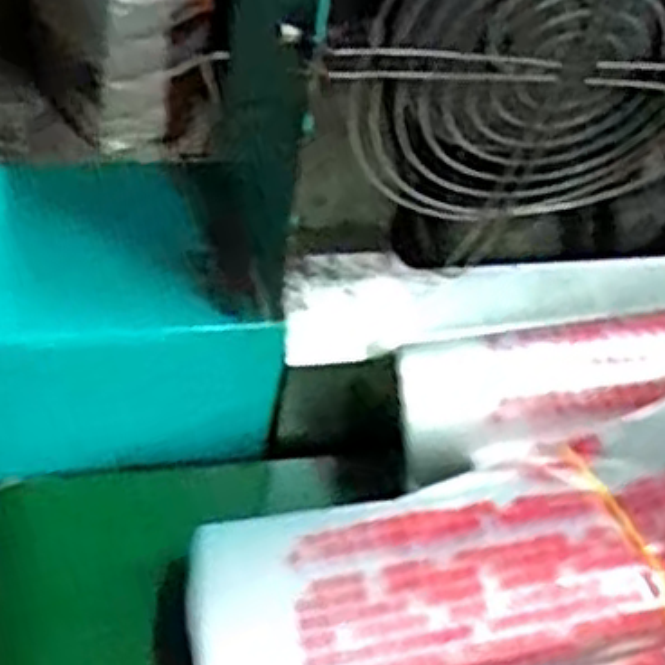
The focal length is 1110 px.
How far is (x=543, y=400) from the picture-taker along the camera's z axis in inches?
19.15

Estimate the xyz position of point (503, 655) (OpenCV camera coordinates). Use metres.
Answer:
(0.061, 0.116, 0.405)

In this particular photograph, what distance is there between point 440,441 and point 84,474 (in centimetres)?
16.6

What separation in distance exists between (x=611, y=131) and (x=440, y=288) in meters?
0.109

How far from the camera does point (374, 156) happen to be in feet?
1.437

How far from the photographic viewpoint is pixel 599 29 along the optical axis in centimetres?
41.0

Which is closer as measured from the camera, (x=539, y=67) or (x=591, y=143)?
(x=539, y=67)

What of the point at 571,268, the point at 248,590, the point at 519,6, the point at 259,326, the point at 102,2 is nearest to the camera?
the point at 519,6

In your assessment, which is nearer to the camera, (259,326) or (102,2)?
(259,326)

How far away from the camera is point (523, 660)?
0.405 meters

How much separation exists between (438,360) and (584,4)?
16.7 cm

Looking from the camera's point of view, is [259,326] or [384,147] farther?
[259,326]

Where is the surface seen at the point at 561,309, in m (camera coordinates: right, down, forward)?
(0.109, -0.011, 0.535)

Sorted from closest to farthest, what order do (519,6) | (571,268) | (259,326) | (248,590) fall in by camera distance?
(519,6), (248,590), (259,326), (571,268)

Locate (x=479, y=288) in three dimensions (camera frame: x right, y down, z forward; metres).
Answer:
(0.069, -0.021, 0.523)

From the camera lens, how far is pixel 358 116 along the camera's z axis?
0.417 m

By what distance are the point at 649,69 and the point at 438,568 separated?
8.18 inches

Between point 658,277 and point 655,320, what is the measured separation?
0.053 metres

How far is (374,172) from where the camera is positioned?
44.8 cm

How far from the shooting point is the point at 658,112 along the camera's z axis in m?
0.456

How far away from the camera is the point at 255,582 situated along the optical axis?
430 mm

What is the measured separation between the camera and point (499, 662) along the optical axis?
1.332 feet

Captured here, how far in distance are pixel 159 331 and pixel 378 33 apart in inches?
6.48
